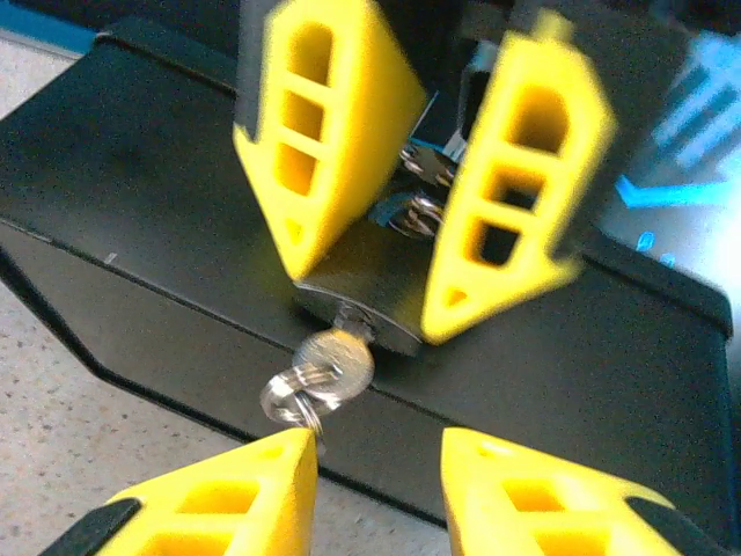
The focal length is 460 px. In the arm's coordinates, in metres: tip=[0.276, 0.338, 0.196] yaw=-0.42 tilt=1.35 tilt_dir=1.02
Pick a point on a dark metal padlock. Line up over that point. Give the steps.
Dark metal padlock: at (361, 299)
Where the gripper would land: below the picture
Offset right in the picture: about -0.011 m
Offset up in the picture: about 0.028 m
Picture right, in the arm's axes = (cos(yaw), sin(yaw)) = (cos(-0.42), sin(-0.42)) = (0.913, -0.408)
Picture up, in the arm's axes = (-sin(yaw), cos(yaw)) = (0.408, 0.913)
Move = offset right * picture right + offset up * picture up = -0.011 * (0.913, -0.408) + 0.028 * (0.408, 0.913) = (0.001, 0.030) m
New position = tip + move = (0.276, 0.338) + (0.001, 0.030) = (0.277, 0.368) m
Length of the move = sqrt(0.001^2 + 0.030^2) = 0.030 m
Already lined up (within 0.02 m)? 0.030 >= 0.02, so no
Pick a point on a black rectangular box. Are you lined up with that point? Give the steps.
Black rectangular box: at (139, 209)
Where the gripper would land: below the picture
Offset right in the picture: about -0.067 m
Offset up in the picture: about 0.056 m
Picture right, in the arm's axes = (cos(yaw), sin(yaw)) = (cos(-0.42), sin(-0.42)) = (0.913, -0.408)
Picture up, in the arm's axes = (-sin(yaw), cos(yaw)) = (0.408, 0.913)
Move = offset right * picture right + offset up * picture up = -0.067 * (0.913, -0.408) + 0.056 * (0.408, 0.913) = (-0.038, 0.078) m
New position = tip + move = (0.276, 0.338) + (-0.038, 0.078) = (0.238, 0.416) m
Length of the move = sqrt((-0.038)^2 + 0.078^2) = 0.087 m
Lined up (within 0.02 m)? 0.087 >= 0.02, so no
